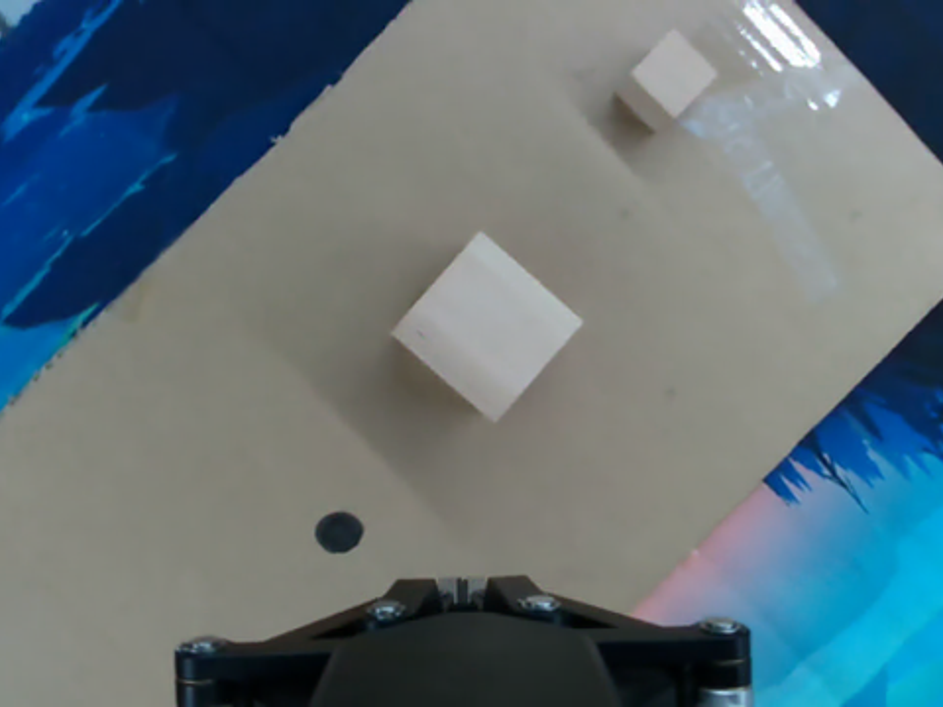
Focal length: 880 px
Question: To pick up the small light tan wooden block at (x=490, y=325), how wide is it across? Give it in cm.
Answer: Something like 5.9 centimetres.

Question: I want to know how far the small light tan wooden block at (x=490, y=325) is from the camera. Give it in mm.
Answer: Around 383 millimetres.

